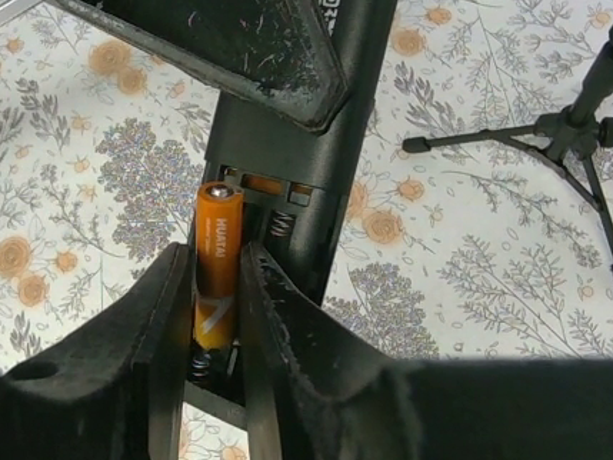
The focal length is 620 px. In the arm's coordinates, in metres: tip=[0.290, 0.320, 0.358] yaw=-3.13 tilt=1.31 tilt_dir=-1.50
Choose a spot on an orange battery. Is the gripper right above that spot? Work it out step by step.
Orange battery: pixel (216, 222)
Going straight down, the gripper lands at: (213, 254)
Gap right in the picture ≈ 0.004 m
Gap up in the picture ≈ 0.003 m
Picture right, in the arm's axes = (cos(yaw), sin(yaw)) = (cos(-3.13), sin(-3.13)) = (-1.000, -0.012)
Picture up, in the arm's axes = (-sin(yaw), cos(yaw)) = (0.012, -1.000)
Move = gap right × picture right + gap up × picture up = 0.004 × (-1.000, -0.012) + 0.003 × (0.012, -1.000) = (-0.004, -0.003) m
Goal = tip + move = (0.290, 0.320) + (-0.004, -0.003) = (0.286, 0.317) m
Length of the move = √((-0.004)² + (-0.003)²) = 0.005 m
Lined up (within 0.02 m)? 0.005 < 0.02, so yes
